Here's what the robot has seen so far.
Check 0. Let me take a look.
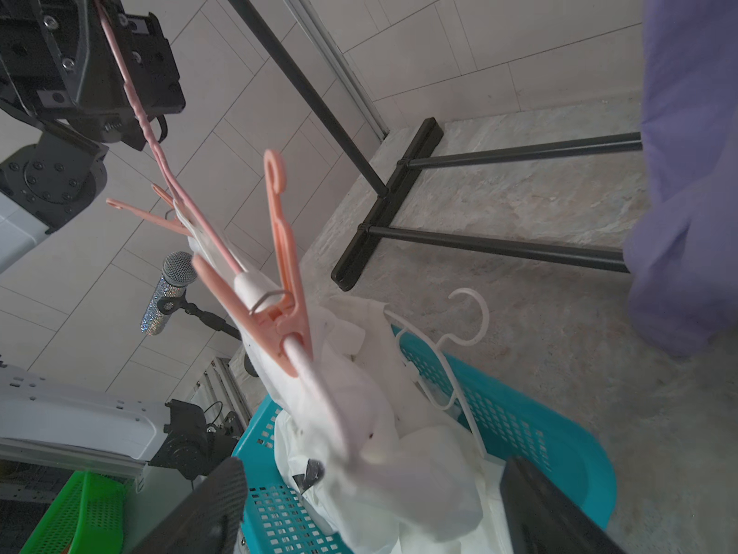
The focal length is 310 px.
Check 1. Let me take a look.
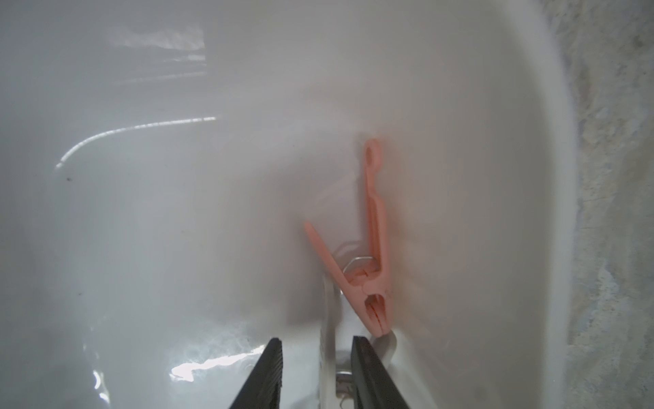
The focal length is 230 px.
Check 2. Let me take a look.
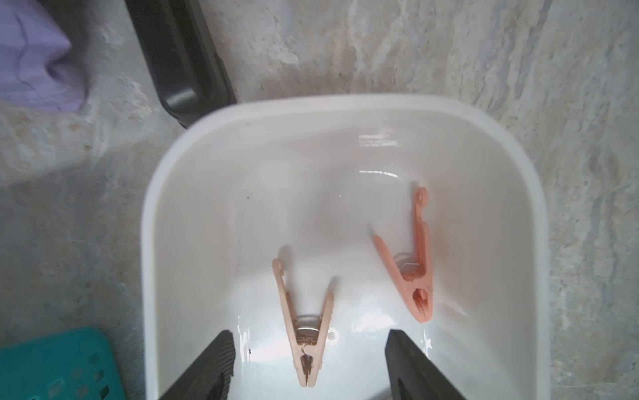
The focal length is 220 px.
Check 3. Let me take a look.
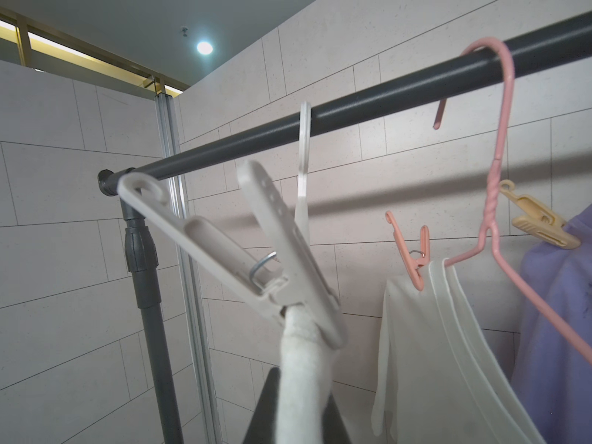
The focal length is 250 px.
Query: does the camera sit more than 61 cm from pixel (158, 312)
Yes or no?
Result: no
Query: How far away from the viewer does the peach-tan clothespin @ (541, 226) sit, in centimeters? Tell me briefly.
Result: Looks like 21.6 cm.
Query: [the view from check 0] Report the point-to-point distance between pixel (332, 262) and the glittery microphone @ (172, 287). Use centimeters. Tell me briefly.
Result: About 30.9 cm, straight-line.
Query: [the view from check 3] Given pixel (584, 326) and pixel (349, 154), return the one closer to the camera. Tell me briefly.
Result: Should be pixel (584, 326).
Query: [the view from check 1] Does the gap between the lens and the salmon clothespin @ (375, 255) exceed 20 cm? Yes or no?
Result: no
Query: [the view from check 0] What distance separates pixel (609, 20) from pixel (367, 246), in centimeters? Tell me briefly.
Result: Roughly 44.9 cm.
